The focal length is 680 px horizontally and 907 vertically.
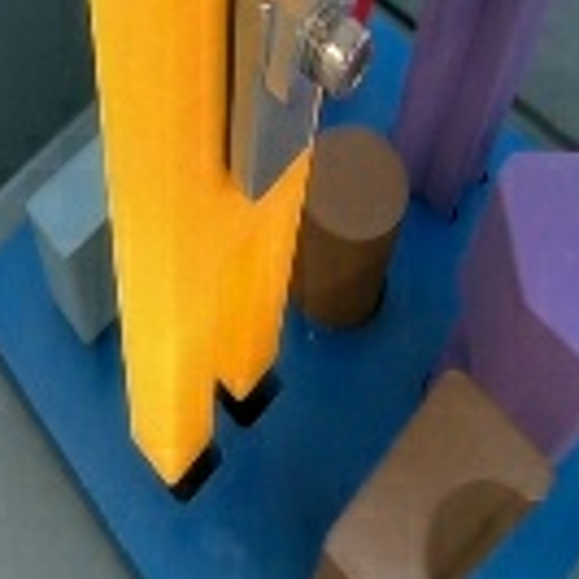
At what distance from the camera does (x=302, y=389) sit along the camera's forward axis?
0.909 feet

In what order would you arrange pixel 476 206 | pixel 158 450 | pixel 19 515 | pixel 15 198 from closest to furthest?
pixel 158 450
pixel 19 515
pixel 476 206
pixel 15 198

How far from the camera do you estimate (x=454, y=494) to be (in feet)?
0.537

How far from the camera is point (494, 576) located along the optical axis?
25.7cm

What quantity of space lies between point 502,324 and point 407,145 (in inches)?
4.55

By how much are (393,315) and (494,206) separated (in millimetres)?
98

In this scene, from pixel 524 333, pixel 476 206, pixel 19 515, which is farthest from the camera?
pixel 476 206

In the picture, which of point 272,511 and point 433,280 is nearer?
point 272,511

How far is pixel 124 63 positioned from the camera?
123 mm

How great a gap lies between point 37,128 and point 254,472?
0.208 metres

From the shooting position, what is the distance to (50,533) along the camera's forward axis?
291 mm

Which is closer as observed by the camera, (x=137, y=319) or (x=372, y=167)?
(x=137, y=319)

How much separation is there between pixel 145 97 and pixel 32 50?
0.259 m

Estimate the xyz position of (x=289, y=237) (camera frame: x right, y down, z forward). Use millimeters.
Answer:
(0, -12, 203)

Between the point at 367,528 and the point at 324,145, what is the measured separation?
135 mm

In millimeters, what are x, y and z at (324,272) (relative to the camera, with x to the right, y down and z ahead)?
(12, -5, 263)

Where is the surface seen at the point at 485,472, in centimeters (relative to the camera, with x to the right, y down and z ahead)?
(4.3, 3.1, 16.3)

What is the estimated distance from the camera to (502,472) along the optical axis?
163mm

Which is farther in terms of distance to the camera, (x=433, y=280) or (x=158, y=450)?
(x=433, y=280)

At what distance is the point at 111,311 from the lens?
0.894ft

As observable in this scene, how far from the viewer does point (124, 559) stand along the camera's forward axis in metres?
0.268

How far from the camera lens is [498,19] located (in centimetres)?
24.4

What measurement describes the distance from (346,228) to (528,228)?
0.071m
